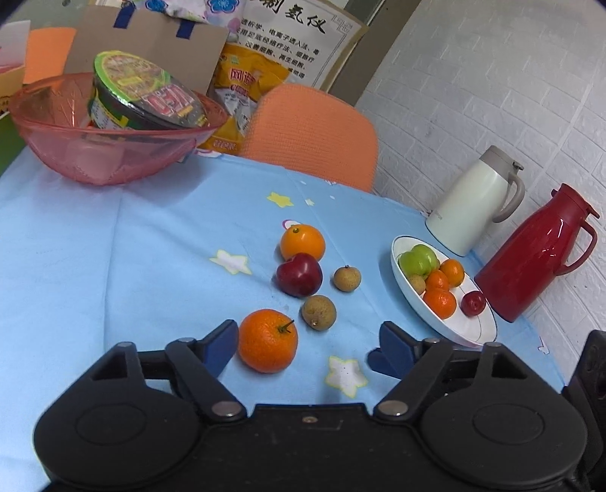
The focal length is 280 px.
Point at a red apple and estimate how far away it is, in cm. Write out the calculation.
Location: (299, 274)
Edges: (281, 290), (319, 264)
Span in the image = √((319 - 281)² + (290 - 264)²) = 46 px
True span ≈ 3.9 cm
Depth = focal length · true span / span in the image = 280 · 3.9 / 46 = 23.7 cm
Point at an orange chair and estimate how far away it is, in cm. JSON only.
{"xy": [314, 136], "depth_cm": 58.1}
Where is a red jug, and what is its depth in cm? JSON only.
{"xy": [538, 254], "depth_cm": 39.9}
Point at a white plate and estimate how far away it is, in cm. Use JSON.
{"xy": [472, 327], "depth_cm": 35.0}
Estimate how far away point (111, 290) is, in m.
0.160
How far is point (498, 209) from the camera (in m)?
0.516
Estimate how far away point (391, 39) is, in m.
0.836
